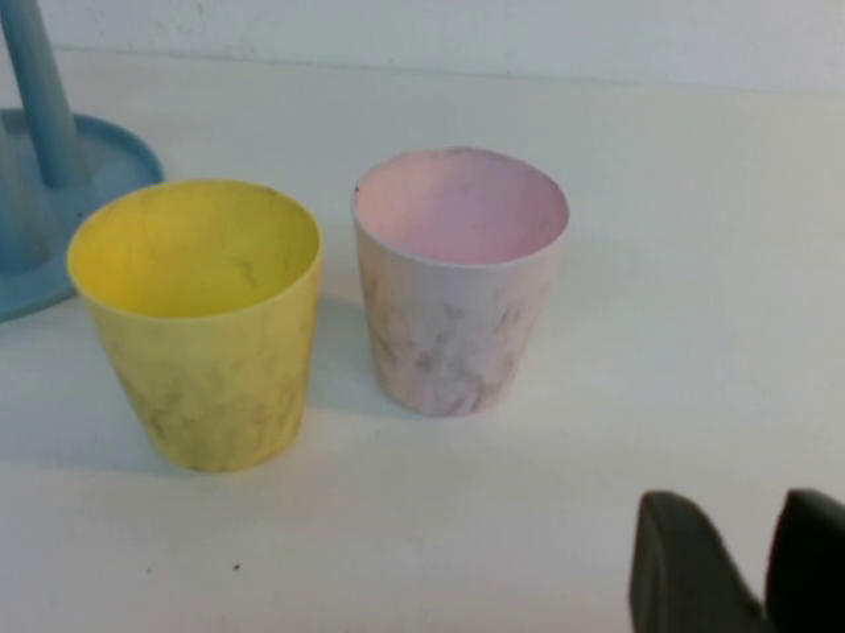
To fit around the pink cup @ (458,277), the fingers should spread 6.7 cm.
Lengthwise, the yellow cup @ (200,325) comes in at around 10.2 cm.
Relative to the camera, the yellow cup @ (200,325) sits at a depth of 22.5 cm.
The physical width of the yellow cup @ (200,325) comes out to 6.9 cm.
The estimate for the length of the pink cup @ (458,277) is 10.0 cm.
The pink cup @ (458,277) has a depth from the camera of 25.2 cm.
